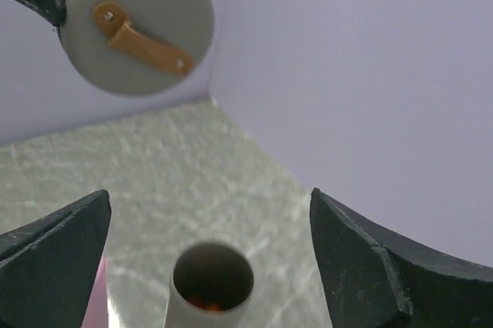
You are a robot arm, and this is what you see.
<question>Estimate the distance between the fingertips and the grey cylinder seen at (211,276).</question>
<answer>About 15.7 in</answer>
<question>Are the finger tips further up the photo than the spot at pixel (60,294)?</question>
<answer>Yes</answer>
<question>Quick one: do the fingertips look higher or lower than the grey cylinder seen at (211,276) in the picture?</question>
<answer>Higher</answer>
